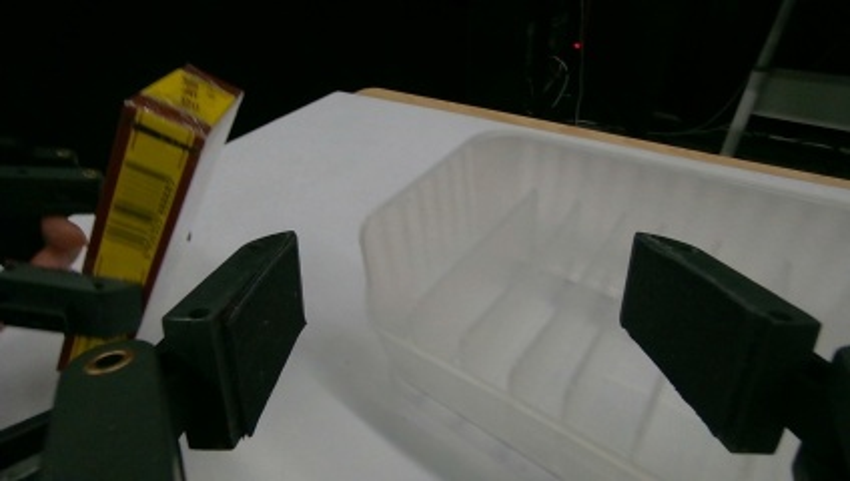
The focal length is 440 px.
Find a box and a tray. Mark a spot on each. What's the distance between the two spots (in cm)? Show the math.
Box: pixel (151, 181), depth ≈ 13.8 cm
Tray: pixel (602, 231), depth ≈ 25.6 cm
Difference across the image ≈ 19.2 cm
Depth difference = 25.6 − 13.8 = 11.8 cm
Total distance = √(difference across the image² + depth difference²) = √(19.2² + 11.8²) = 22.5 cm
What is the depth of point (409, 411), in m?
0.23
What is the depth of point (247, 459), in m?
0.21
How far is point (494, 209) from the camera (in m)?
0.29
